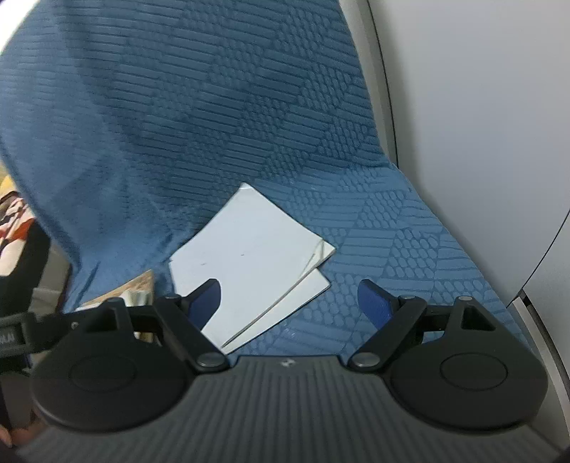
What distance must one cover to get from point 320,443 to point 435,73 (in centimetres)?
37.1

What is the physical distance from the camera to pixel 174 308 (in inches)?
3.30

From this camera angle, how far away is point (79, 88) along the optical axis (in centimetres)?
27.2

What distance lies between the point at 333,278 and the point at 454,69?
289 millimetres

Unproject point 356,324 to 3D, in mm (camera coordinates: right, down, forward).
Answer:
(67, 102, 259)

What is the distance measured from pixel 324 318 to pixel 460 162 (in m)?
0.271

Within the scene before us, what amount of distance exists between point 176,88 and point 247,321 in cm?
31.5

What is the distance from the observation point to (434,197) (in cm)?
40.8

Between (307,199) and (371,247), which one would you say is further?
(307,199)

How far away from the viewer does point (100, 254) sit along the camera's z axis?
19.70 inches

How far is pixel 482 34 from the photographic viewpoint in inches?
6.32

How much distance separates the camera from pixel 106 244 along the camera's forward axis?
0.488 metres

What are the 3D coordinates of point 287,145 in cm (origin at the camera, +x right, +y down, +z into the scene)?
(-0.5, -11.6, 38.3)

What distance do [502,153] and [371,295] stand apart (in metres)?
0.252

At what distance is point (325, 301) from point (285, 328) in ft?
0.177

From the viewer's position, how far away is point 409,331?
7.1 centimetres

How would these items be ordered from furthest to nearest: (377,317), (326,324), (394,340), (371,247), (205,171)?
(205,171) → (371,247) → (326,324) → (377,317) → (394,340)

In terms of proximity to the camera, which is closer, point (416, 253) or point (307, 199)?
point (416, 253)

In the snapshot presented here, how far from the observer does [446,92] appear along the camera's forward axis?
26.7cm

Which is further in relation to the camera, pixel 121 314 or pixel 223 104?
pixel 223 104

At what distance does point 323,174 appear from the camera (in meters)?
0.414

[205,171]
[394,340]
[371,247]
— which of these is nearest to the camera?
[394,340]

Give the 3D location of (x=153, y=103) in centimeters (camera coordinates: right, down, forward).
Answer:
(-19.0, -16.8, 31.1)
